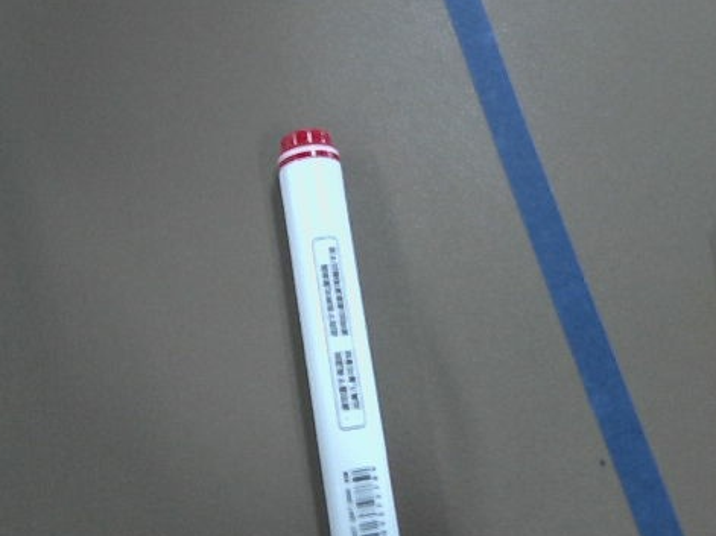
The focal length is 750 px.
Q: Based on this photo, what's the distance between the point at (358, 286) and the red pen at pixel (341, 366)?
A: about 2.0 cm
Q: How far apart are the point at (537, 120) and the point at (43, 524) in real space, point to point?
A: about 16.3 cm
Q: What is the distance between the point at (651, 477) and the point at (690, 438), measured point to point?
A: about 1.4 cm
Q: Give the depth of the red pen at pixel (341, 366) relative to the camera.
A: about 17.7 cm
Q: At what distance from the camera does the point at (690, 438) appear?
A: about 18.0 cm
Q: Estimate how far from the lens the point at (651, 477) is.
A: about 17.9 cm
Q: distance camera the point at (537, 120)
A: about 20.3 cm
